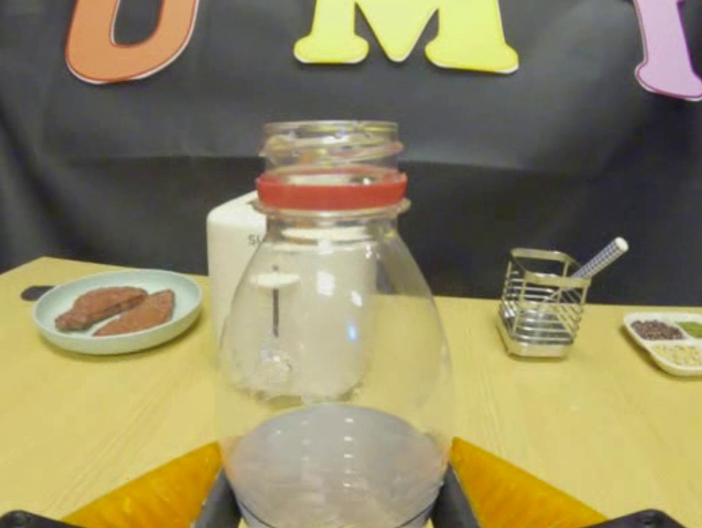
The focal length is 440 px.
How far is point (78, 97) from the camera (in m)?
0.633
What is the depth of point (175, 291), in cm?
50.6
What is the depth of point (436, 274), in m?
0.628
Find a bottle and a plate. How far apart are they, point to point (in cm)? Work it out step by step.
Bottle: pixel (331, 352), depth ~ 8.9 cm
Plate: pixel (81, 342), depth ~ 37.4 cm
Offset across the image ~ 25.4 cm
Depth offset = 37.4 - 8.9 = 28.5 cm
Total distance = sqrt(offset across the image**2 + depth offset**2) = sqrt(25.4**2 + 28.5**2) = 38.2 cm
